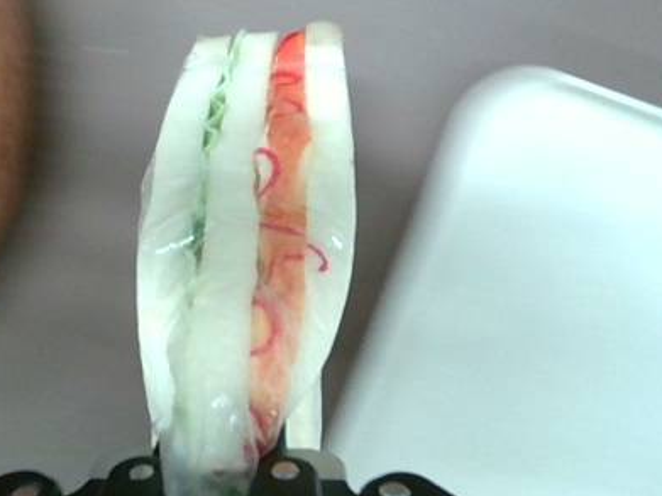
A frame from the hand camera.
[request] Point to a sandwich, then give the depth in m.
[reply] x=248, y=254, 0.14 metres
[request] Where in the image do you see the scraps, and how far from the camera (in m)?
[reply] No scraps in view, so I can't say.
